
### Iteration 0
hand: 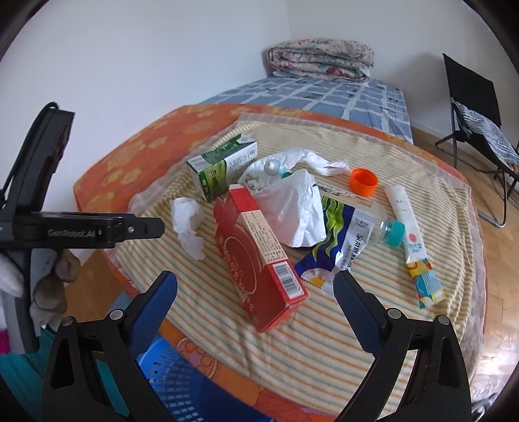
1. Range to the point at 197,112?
69.7 cm
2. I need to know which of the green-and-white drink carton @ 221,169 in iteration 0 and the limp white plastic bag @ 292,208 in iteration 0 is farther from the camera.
the green-and-white drink carton

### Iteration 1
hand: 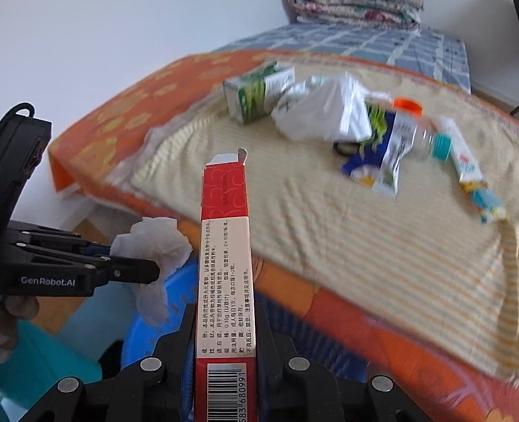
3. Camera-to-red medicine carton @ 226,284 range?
10.6 cm

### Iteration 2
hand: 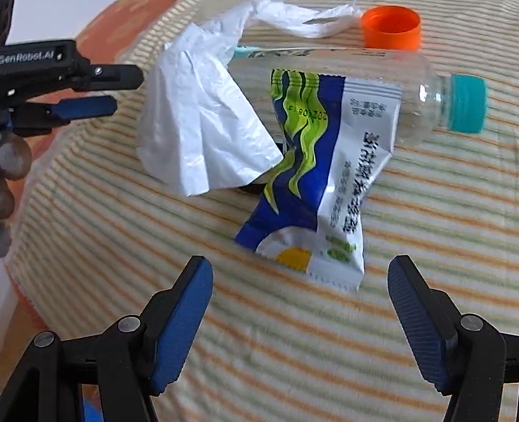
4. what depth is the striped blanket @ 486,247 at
12.4 cm

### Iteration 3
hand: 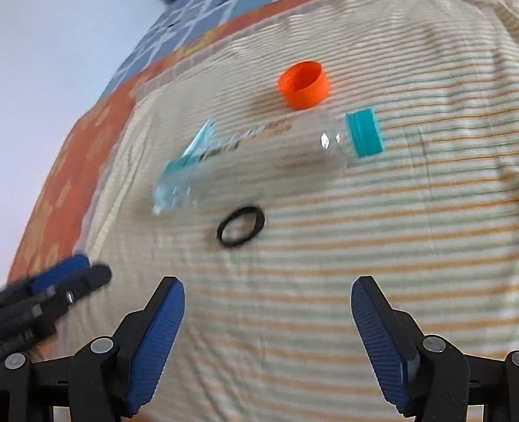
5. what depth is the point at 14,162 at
73.2 cm
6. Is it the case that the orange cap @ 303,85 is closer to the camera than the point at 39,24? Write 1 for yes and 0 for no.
1
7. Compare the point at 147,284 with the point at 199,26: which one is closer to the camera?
the point at 147,284
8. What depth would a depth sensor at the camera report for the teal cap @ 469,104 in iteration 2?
12.2 cm
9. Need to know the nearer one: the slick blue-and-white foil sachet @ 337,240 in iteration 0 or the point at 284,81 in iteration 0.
the slick blue-and-white foil sachet @ 337,240 in iteration 0

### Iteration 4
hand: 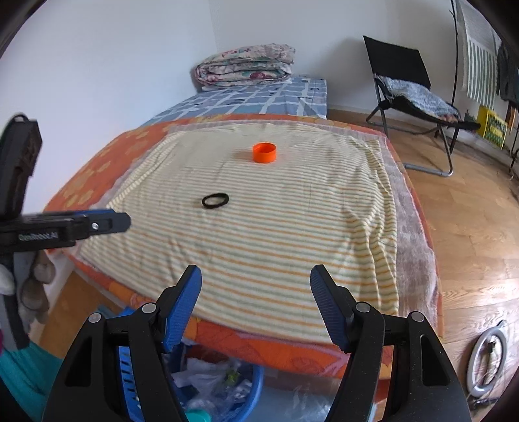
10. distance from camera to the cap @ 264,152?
36.4 cm
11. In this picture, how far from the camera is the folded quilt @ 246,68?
117.9 cm
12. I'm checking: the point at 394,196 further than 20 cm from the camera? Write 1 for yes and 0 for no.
1
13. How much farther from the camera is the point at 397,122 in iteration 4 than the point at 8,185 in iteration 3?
65.8 cm
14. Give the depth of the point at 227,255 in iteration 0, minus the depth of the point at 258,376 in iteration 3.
2.9 cm
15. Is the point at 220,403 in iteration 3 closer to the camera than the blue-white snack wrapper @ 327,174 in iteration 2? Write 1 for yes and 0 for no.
0
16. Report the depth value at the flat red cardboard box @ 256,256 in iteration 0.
16.2 cm
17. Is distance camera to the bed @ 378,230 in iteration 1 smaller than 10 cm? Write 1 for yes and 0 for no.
0
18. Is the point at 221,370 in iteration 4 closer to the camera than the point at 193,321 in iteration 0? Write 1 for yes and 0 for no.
0
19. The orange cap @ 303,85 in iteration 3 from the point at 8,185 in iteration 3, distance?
88.5 cm
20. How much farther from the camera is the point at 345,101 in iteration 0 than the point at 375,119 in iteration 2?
56.6 cm
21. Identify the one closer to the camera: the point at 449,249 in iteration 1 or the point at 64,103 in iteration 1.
the point at 449,249 in iteration 1
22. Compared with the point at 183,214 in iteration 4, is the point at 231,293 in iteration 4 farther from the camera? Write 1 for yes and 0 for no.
0
